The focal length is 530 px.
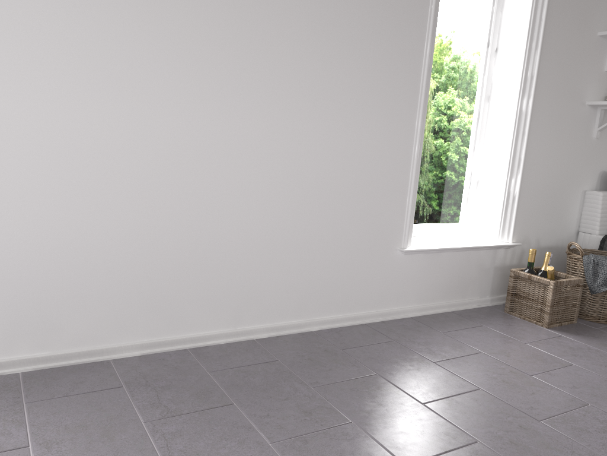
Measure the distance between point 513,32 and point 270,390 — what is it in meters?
2.43

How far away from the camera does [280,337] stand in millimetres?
2359

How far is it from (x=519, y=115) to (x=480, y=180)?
44cm

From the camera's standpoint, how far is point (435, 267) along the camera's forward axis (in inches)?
112

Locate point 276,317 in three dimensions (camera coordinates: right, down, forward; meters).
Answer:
(-0.12, 0.41, 2.38)

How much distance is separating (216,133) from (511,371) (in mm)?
1561

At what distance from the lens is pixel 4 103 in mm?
1688

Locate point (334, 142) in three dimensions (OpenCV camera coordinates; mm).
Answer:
(137, -382, 2361)

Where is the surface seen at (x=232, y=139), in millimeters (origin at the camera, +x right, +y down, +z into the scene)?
(-287, -356, 2109)

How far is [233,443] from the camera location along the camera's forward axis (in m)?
1.53

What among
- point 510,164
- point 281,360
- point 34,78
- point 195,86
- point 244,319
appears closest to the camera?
point 34,78

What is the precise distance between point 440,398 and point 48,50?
5.92ft

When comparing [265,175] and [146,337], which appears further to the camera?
[265,175]

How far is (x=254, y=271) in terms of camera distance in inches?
89.6

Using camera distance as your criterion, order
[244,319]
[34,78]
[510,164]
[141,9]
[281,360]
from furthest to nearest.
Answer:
1. [510,164]
2. [244,319]
3. [281,360]
4. [141,9]
5. [34,78]

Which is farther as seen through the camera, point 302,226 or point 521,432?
point 302,226

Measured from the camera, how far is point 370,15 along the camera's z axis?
7.66 ft

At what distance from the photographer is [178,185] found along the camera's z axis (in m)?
2.03

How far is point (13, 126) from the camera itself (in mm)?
1713

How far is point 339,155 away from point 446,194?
1.05m

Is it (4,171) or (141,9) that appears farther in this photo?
(141,9)

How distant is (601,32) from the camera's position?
317cm

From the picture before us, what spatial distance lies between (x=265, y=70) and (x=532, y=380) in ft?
5.42
